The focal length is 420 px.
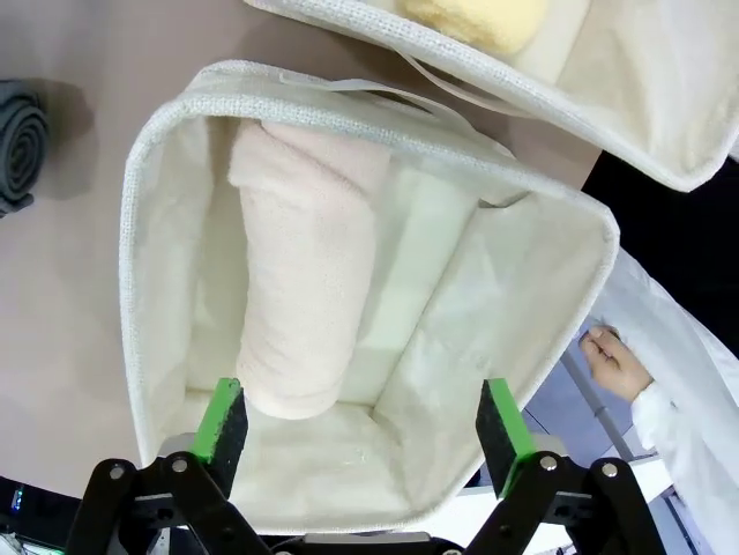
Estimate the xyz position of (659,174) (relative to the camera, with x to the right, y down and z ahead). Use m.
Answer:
(0.119, -0.046, 0.141)

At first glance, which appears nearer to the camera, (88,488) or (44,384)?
(88,488)

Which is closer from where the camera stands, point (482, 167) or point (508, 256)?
point (482, 167)

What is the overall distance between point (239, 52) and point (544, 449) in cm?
23.2

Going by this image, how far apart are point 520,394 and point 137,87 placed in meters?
0.29

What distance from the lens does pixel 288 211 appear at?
0.17m

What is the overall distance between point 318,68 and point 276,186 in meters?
0.10

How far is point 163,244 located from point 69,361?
0.718 ft

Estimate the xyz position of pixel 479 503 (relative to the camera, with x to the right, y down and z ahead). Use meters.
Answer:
(0.186, 0.369, 0.633)

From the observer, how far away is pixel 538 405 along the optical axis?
205.6cm

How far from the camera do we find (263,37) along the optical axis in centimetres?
20.0

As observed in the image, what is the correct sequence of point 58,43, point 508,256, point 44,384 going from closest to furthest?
1. point 58,43
2. point 508,256
3. point 44,384

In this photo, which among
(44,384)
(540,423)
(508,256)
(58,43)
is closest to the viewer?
(58,43)

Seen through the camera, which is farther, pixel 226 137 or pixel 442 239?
pixel 442 239

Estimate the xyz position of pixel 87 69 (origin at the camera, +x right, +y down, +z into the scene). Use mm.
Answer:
(-164, -125, 181)

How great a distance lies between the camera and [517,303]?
0.27m

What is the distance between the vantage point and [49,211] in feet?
0.73

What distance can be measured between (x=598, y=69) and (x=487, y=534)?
0.798 feet

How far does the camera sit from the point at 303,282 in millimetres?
197

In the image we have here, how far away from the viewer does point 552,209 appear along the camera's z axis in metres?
0.24

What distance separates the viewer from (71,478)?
393 mm

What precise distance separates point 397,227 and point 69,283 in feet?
0.81

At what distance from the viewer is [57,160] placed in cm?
20.6
